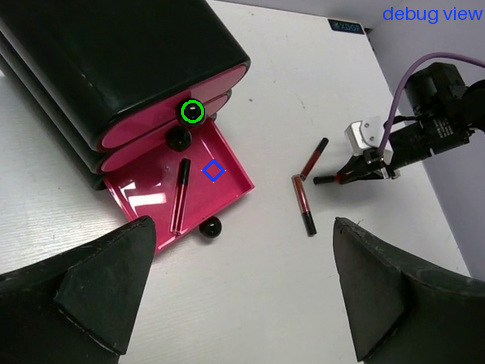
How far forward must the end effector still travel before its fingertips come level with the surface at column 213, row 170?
236 mm

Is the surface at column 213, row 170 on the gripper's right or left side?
Left

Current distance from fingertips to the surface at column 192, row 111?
197 mm

